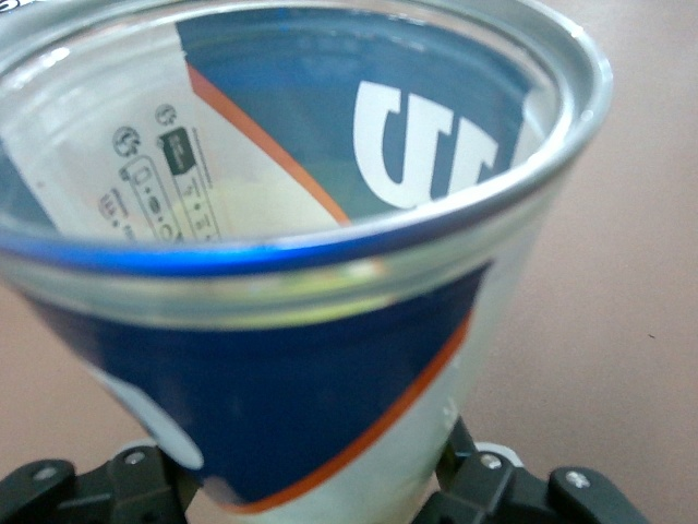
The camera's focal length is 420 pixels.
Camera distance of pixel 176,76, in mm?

147 millimetres.

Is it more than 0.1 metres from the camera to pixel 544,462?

Yes.

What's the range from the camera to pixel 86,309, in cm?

8.3 centimetres.

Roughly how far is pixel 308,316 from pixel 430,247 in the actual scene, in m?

0.032 metres.

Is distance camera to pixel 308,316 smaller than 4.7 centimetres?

No.

